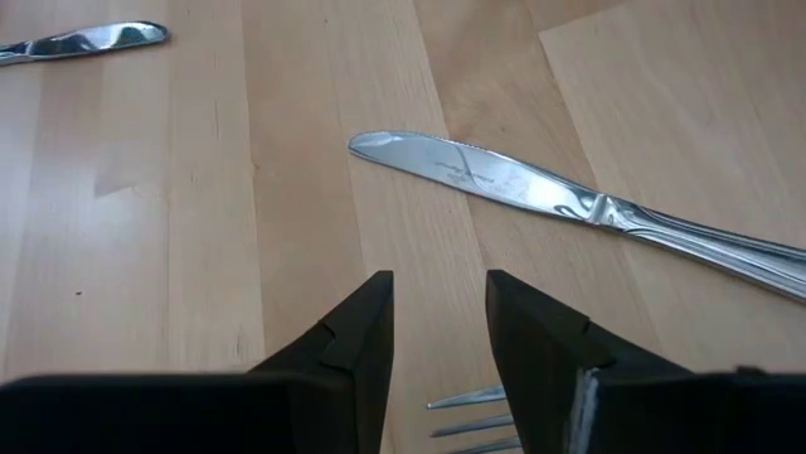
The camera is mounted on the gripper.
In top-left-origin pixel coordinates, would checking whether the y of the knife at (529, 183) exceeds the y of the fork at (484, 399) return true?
no
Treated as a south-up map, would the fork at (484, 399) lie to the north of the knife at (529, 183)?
yes
